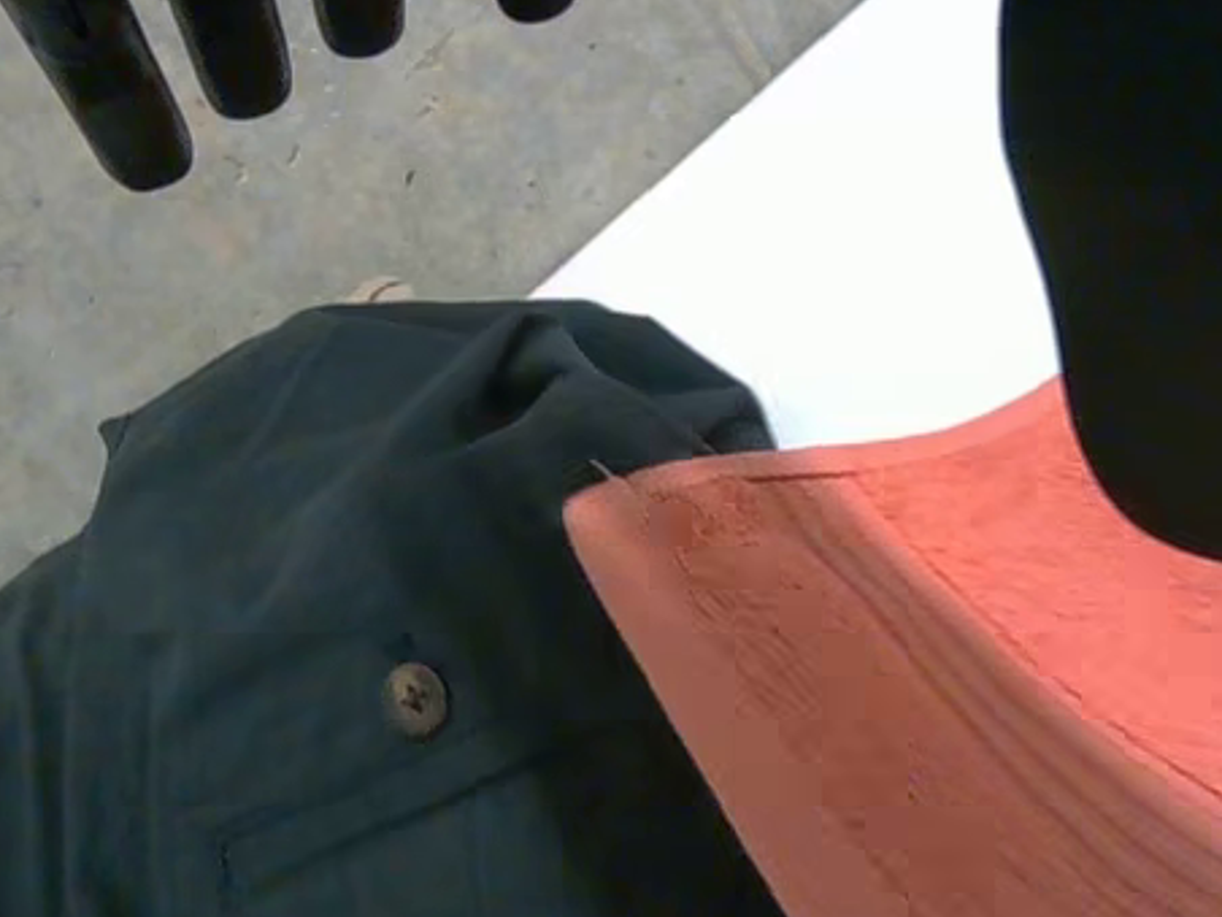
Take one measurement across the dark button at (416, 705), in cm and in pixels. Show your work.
Physical size ≈ 1.6 cm
Opposite edges: (416, 664), (416, 739)
Size in pixels = 739 - 664 = 75 px
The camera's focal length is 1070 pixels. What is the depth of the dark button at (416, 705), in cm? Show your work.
Depth = focal length * physical size / size in pixels = 1070 * 1.6 / 75 = 22.8 cm
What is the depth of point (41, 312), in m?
0.574
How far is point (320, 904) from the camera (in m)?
0.222
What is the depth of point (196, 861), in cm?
23.2
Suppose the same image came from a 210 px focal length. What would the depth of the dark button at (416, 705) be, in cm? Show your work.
Depth = focal length * physical size / size in pixels = 210 * 1.6 / 75 = 4.5 cm
